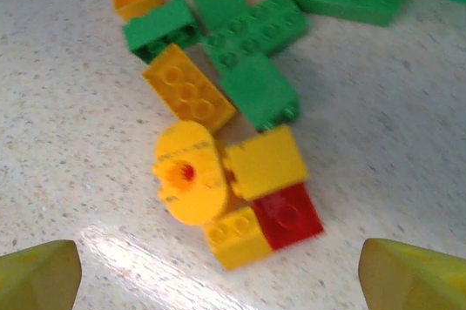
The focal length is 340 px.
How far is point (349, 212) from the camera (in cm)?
20.7
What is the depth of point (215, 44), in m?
0.221
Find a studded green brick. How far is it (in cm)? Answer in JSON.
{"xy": [275, 23], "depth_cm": 21.6}
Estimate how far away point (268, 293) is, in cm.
21.2
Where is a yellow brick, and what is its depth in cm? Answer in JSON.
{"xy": [239, 244], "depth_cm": 19.4}
